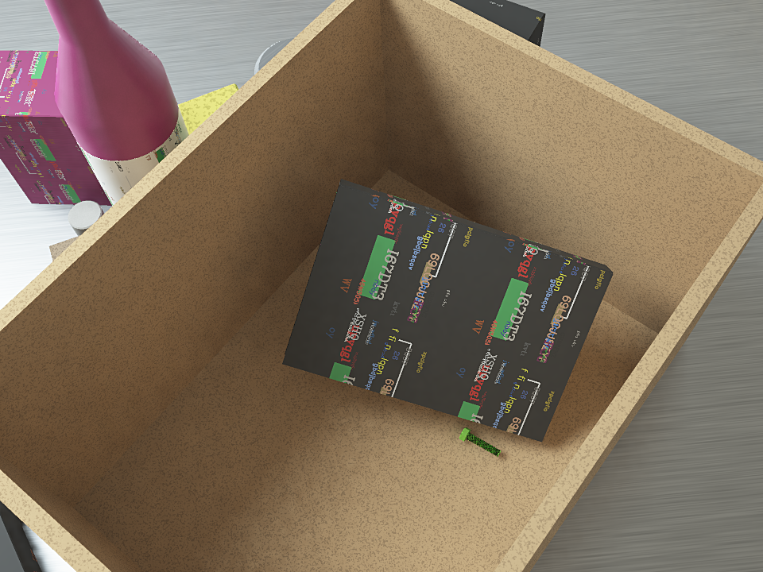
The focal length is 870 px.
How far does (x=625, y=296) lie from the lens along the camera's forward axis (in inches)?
26.65

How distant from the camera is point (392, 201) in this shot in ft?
1.91

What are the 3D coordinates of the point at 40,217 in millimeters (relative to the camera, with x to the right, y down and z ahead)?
(-302, -61, 767)

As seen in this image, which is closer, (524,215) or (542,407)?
(542,407)

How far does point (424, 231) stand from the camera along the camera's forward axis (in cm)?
58.6

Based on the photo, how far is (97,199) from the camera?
0.76m

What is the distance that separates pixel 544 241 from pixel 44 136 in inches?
15.97

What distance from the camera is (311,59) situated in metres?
0.57

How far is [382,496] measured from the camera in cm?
63.2

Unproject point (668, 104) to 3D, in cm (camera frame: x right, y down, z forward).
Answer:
(26.5, -16.8, 80.0)

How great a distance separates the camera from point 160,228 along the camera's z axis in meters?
0.53

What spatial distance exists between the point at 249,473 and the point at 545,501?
0.30 meters

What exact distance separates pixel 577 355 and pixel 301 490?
0.22 m

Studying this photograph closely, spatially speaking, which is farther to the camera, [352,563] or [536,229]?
[536,229]

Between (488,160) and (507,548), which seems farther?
(488,160)

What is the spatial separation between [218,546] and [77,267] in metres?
0.24

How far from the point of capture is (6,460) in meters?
0.53
